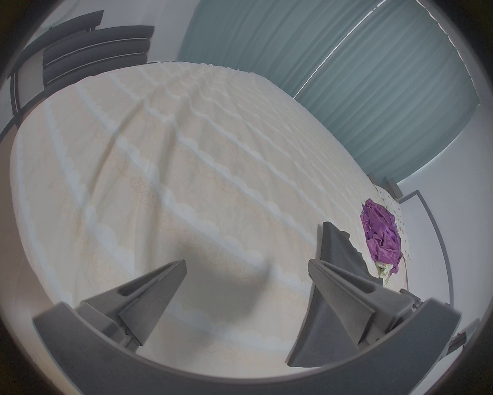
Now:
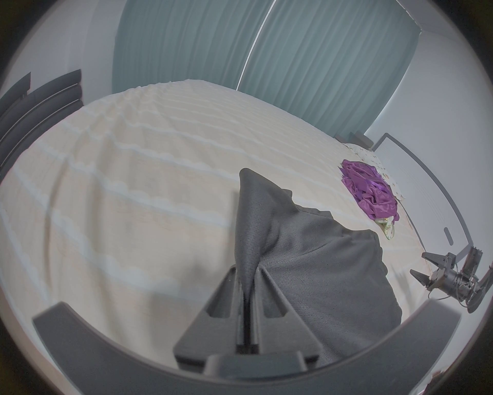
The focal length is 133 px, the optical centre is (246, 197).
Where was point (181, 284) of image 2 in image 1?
[220, 233]
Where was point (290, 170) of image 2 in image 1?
[321, 187]
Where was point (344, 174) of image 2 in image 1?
[364, 210]
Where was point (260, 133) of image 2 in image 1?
[306, 146]
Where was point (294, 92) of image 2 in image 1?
[346, 120]
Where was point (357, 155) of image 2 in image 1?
[382, 201]
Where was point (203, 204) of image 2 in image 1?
[252, 183]
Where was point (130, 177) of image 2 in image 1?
[200, 139]
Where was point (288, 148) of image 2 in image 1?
[325, 168]
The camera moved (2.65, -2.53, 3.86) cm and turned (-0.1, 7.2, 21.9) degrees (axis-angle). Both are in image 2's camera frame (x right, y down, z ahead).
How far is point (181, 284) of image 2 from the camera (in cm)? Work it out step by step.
In image 1: (220, 233)
Lens distortion: too large to triangulate
Depth by eye: about 9.1 cm
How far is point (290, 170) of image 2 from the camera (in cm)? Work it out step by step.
In image 1: (321, 187)
Lens distortion: too large to triangulate
Depth by eye: about 27.8 cm
